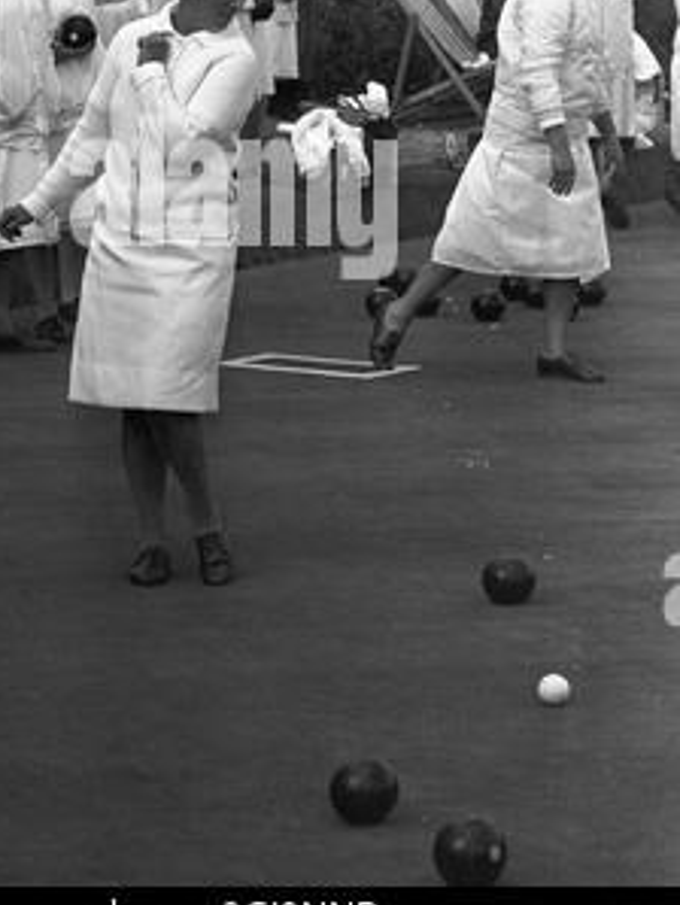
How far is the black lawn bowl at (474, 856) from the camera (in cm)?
671.1
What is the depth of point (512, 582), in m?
9.34
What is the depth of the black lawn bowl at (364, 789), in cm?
718.8
